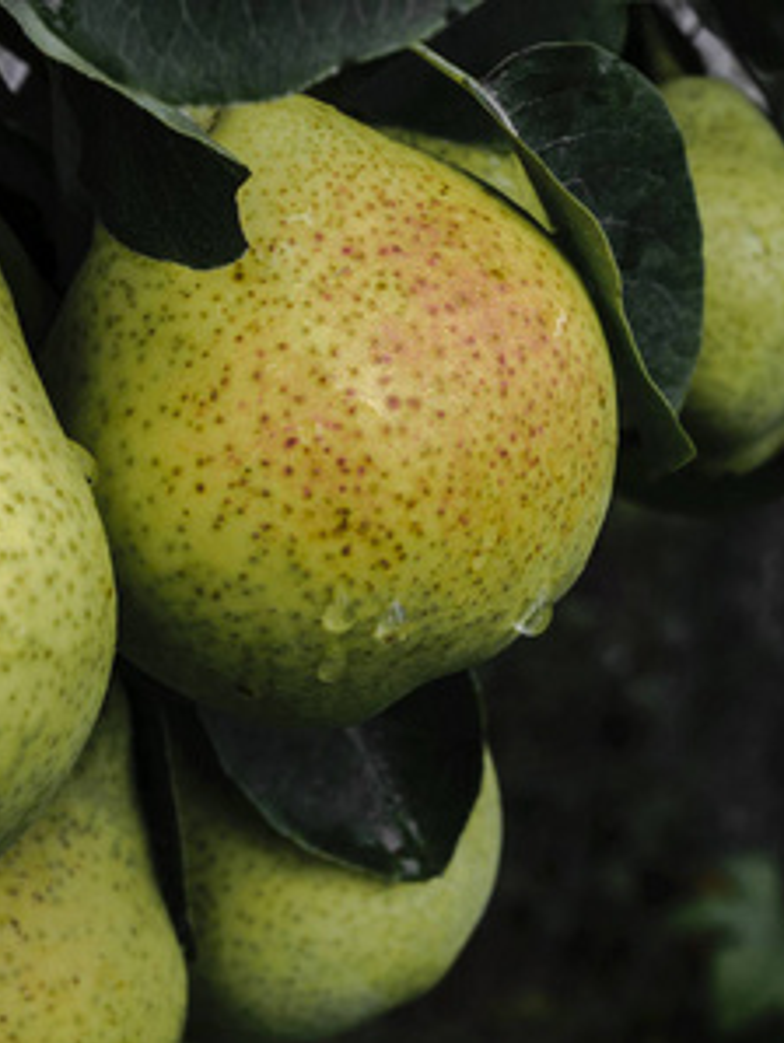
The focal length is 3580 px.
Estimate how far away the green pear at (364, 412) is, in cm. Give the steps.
Edges: (321, 101), (321, 723)
True span ≈ 8.2 cm
Apparent span = 723 − 101 = 622 px
Distance from the camera = focal length × true span / apparent span = 3580 × 8.2 / 622 = 47.2 cm
